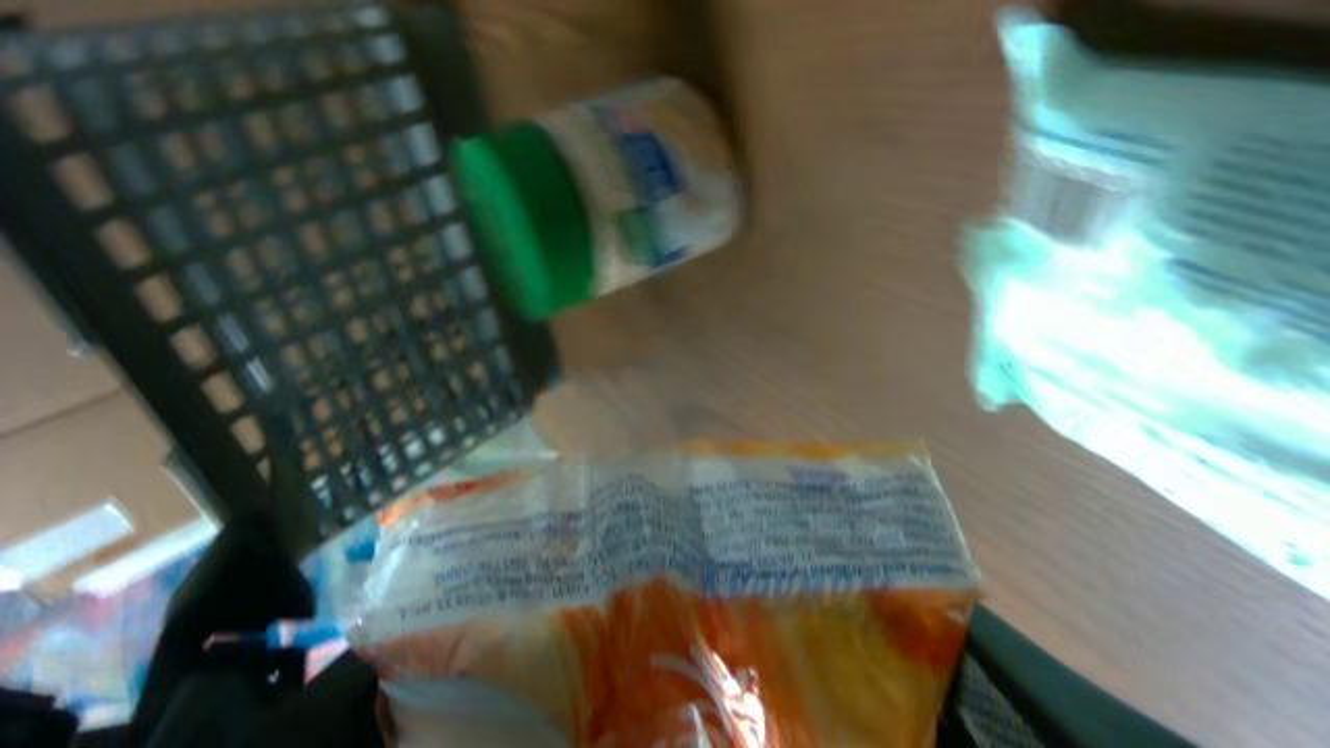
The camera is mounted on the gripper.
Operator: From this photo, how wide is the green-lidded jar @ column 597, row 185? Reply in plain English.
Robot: The breadth of the green-lidded jar @ column 597, row 185 is about 6.2 centimeters.
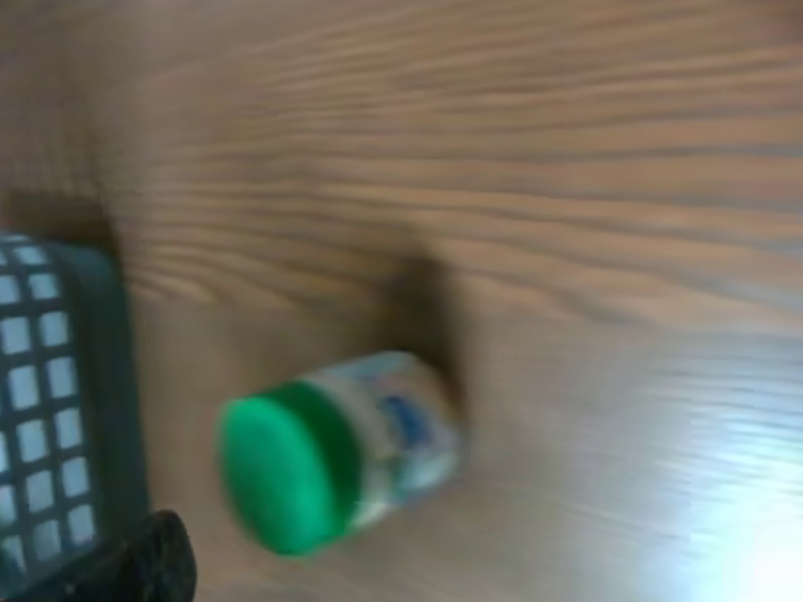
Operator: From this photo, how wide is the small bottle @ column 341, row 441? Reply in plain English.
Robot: The breadth of the small bottle @ column 341, row 441 is about 6.2 centimeters.
